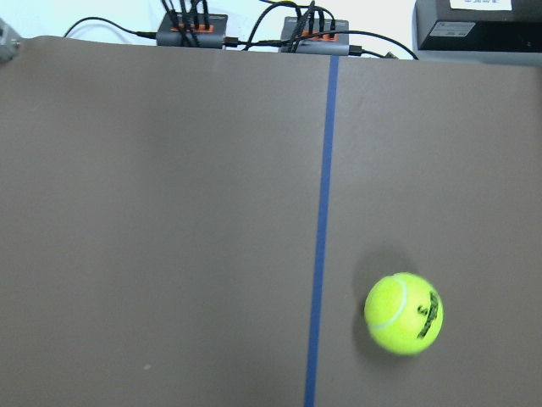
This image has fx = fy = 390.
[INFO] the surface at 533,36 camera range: 0.512m
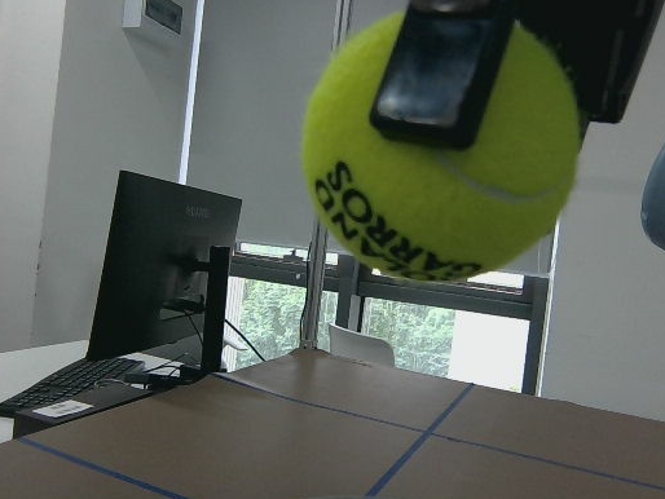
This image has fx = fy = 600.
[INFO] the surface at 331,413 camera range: 0.945m
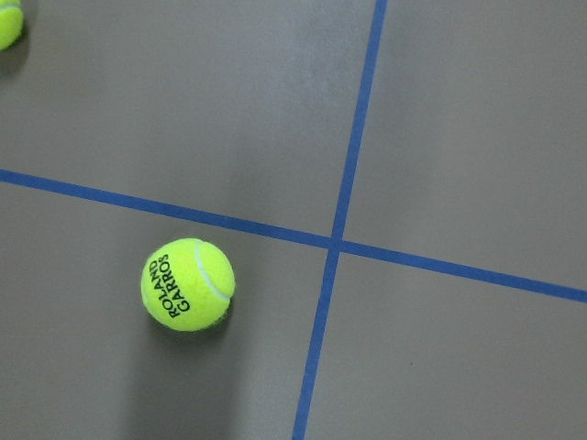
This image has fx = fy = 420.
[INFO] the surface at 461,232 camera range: 0.368m
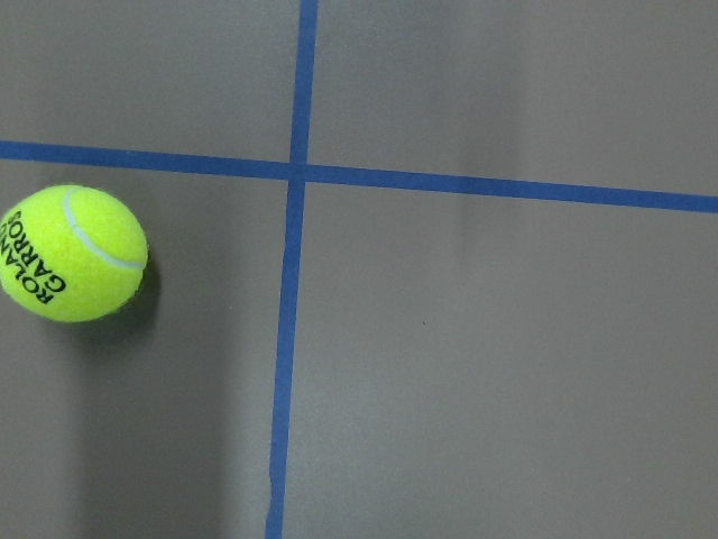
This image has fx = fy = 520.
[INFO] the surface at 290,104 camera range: 0.300m
